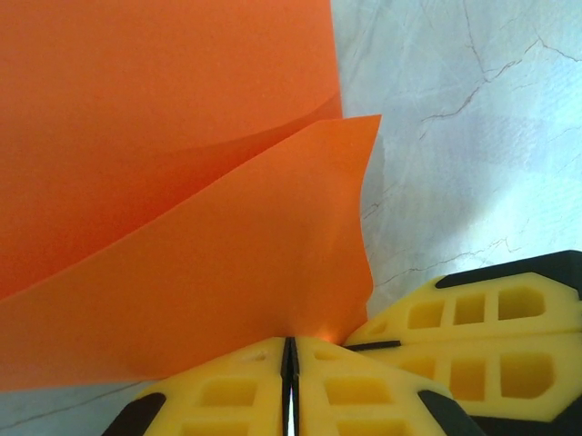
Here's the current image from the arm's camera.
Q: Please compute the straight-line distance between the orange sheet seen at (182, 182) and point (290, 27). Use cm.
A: 3 cm
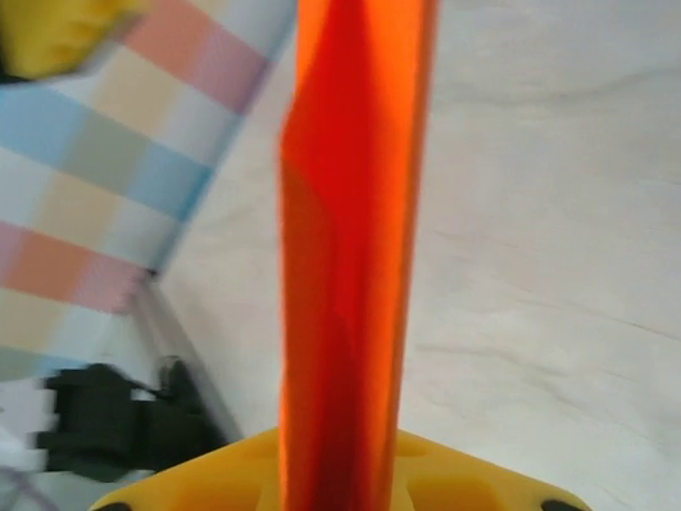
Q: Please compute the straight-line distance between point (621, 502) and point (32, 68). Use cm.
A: 30 cm
